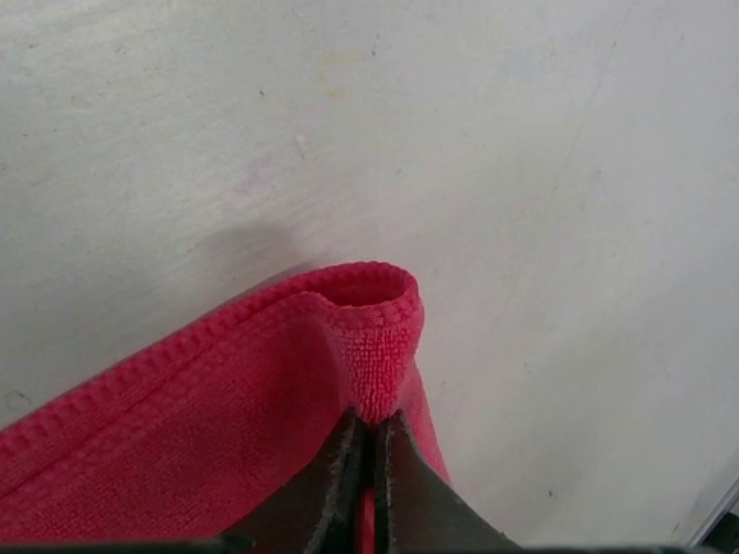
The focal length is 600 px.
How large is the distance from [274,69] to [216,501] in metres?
0.112

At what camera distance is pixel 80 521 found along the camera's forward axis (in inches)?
5.58

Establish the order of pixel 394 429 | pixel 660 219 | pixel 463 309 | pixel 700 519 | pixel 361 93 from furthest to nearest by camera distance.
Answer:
pixel 700 519, pixel 660 219, pixel 463 309, pixel 361 93, pixel 394 429

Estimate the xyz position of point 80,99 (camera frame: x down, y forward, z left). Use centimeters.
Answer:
(-3.7, 13.0, 6.0)

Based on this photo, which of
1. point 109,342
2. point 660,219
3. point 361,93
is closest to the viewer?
point 109,342

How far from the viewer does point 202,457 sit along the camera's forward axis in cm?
15.4

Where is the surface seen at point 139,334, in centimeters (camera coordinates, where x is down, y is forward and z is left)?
(1.4, 14.7, 5.5)

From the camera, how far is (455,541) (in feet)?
0.228

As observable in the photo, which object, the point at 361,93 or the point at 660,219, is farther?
the point at 660,219

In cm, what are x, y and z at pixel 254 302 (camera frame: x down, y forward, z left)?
(0.7, 15.8, 3.0)

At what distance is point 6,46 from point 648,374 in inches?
11.64

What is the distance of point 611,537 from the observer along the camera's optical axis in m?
0.318

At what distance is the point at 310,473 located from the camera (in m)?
0.098

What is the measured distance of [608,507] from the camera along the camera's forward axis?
307 millimetres

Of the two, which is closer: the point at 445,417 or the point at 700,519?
the point at 445,417

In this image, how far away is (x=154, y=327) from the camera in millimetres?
148

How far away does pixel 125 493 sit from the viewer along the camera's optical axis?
5.74 inches

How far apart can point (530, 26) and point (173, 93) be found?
0.122 metres

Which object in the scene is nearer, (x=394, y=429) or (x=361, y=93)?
(x=394, y=429)

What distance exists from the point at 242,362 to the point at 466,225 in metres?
0.090

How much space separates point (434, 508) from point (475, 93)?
0.145m

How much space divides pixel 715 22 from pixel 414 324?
227 mm

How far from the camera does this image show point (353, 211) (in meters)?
0.174
